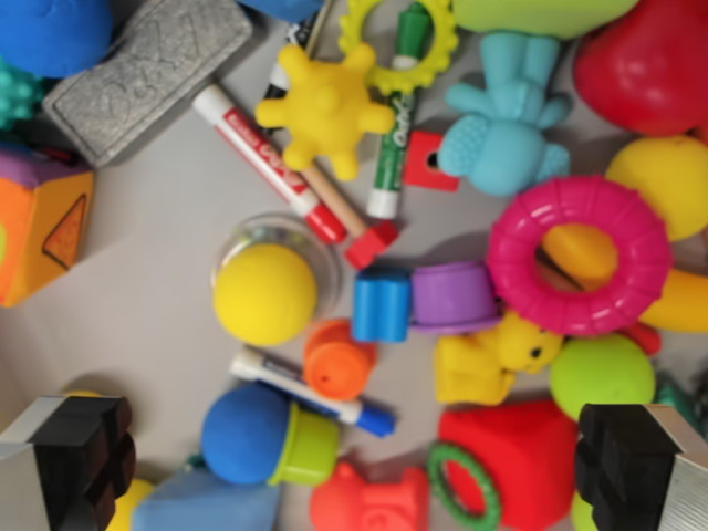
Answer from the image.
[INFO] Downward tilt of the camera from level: 74 degrees
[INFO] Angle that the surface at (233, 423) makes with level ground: 46 degrees
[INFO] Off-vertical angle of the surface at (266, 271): 46 degrees
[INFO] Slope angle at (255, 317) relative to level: 6 degrees
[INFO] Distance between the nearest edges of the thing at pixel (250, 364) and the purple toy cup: 8 centimetres
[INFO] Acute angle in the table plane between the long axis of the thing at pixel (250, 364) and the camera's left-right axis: 26 degrees
